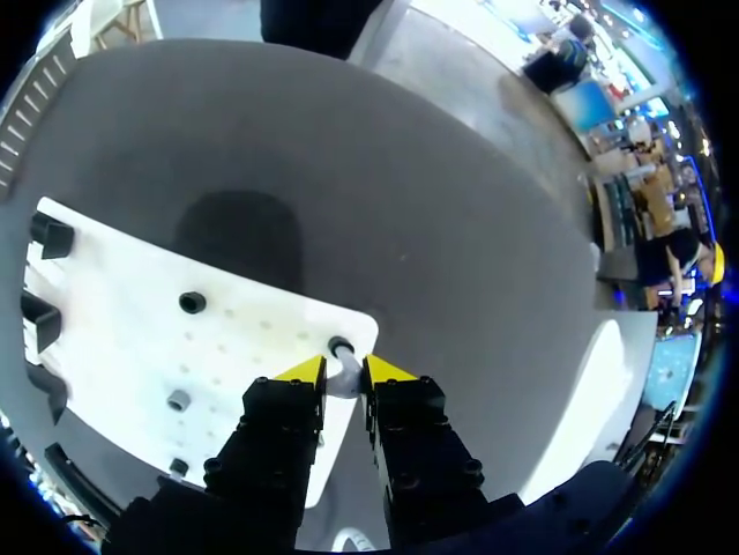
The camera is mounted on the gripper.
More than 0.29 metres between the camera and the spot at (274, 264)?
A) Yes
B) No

B

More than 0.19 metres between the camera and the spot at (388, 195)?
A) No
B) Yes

A

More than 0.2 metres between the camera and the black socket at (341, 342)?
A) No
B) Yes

A

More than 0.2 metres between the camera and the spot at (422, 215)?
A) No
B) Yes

A

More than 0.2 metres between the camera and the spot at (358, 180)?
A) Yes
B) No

B

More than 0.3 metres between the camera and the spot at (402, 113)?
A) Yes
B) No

B

